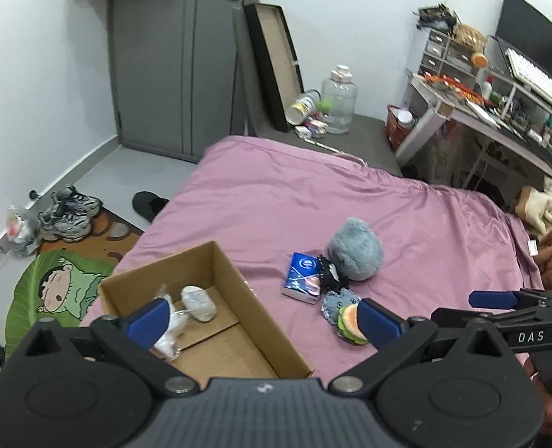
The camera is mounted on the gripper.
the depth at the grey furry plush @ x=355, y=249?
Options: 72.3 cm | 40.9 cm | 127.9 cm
40.9 cm
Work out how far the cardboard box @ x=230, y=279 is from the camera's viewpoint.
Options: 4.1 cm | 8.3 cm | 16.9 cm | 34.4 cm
34.4 cm
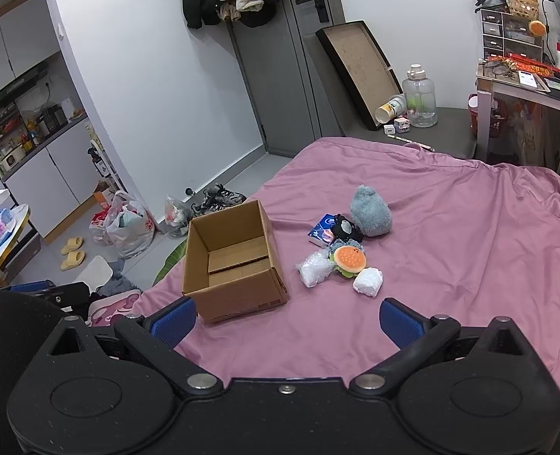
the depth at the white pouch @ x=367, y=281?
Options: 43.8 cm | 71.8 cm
43.8 cm
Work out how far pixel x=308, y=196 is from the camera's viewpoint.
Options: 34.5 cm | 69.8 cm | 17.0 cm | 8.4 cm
69.8 cm
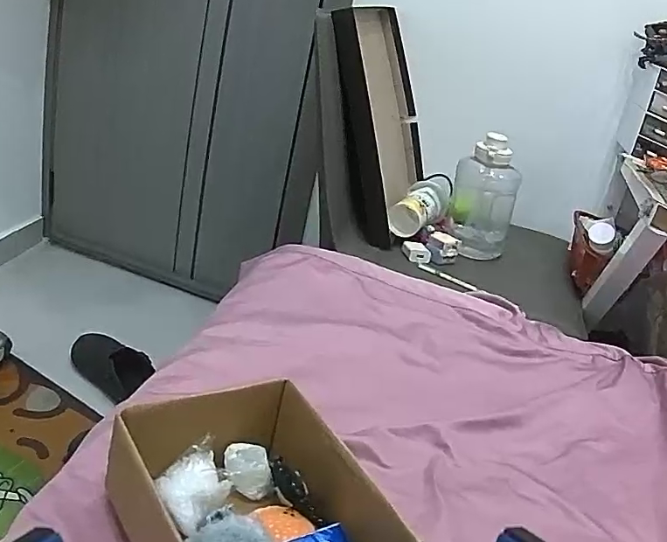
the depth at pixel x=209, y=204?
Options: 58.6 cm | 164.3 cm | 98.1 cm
164.3 cm
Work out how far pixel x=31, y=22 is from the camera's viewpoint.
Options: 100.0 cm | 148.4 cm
148.4 cm
